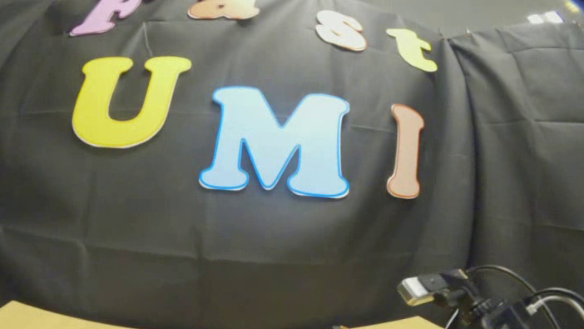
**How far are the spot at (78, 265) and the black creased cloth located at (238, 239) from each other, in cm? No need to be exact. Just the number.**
48

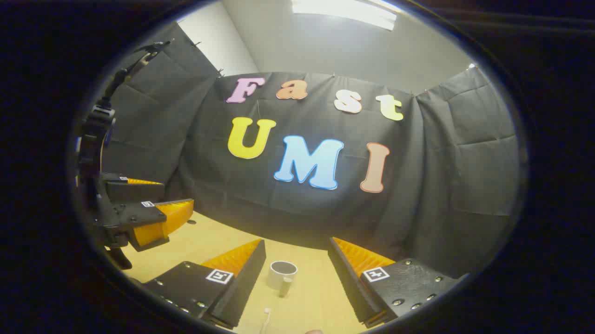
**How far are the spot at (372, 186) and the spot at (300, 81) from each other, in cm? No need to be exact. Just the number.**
95

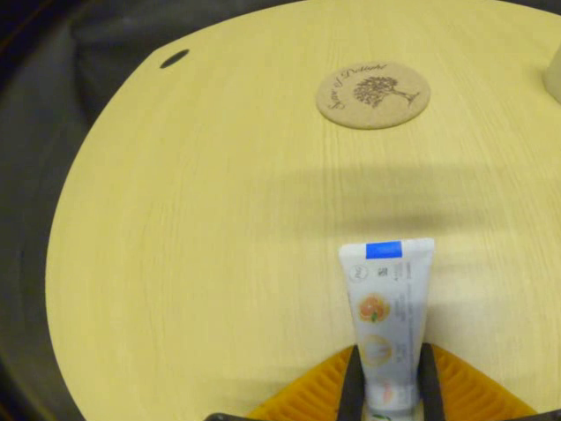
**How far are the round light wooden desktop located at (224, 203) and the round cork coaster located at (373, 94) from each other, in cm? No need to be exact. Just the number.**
14

